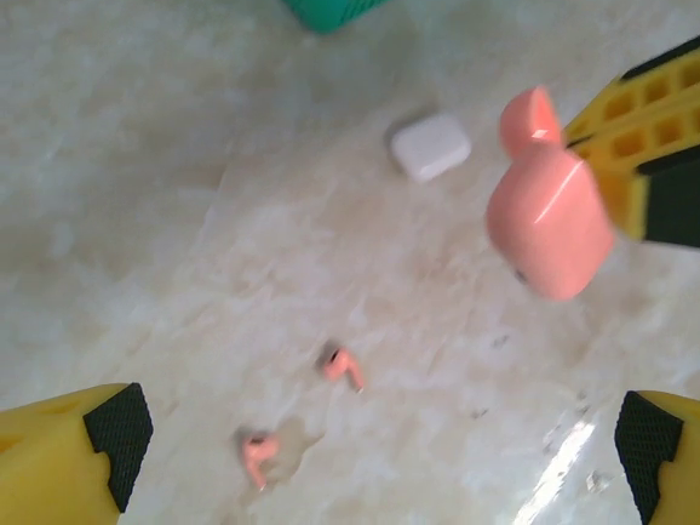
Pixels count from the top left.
Is the width of the shut white case above 10 cm?
Nope.
Find the distance between the shut white case and the camera.
Approx. 36.0 cm.
